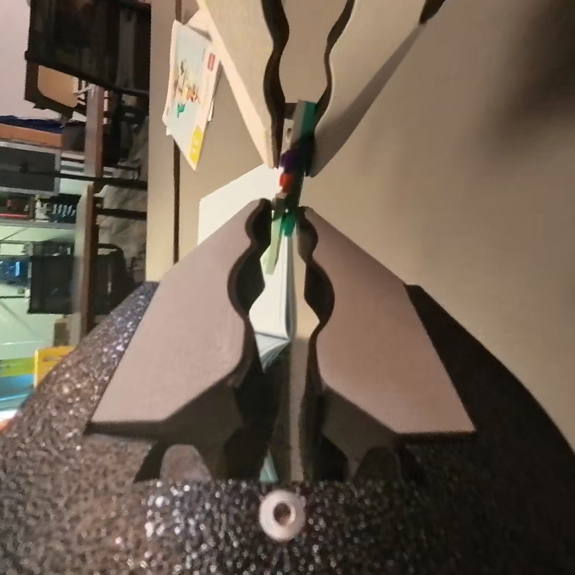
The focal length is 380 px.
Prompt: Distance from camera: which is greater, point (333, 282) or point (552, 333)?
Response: point (552, 333)

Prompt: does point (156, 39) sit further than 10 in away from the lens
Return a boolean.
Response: true

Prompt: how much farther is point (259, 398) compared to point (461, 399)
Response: about 7.7 in

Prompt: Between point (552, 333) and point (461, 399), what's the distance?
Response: about 3.0 in

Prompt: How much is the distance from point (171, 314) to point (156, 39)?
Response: about 26.1 in

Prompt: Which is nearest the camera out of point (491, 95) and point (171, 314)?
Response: point (171, 314)

